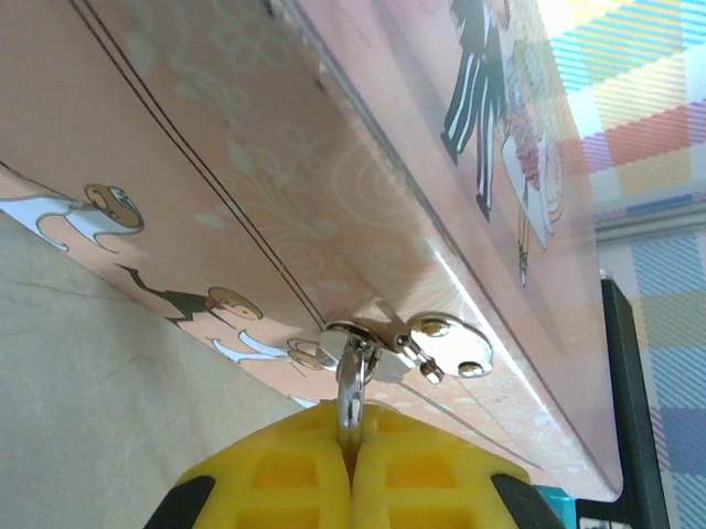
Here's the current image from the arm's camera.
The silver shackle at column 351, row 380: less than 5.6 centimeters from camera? nope
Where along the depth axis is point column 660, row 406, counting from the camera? 63.6 centimeters
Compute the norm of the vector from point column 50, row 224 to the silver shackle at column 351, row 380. 7.0 centimeters
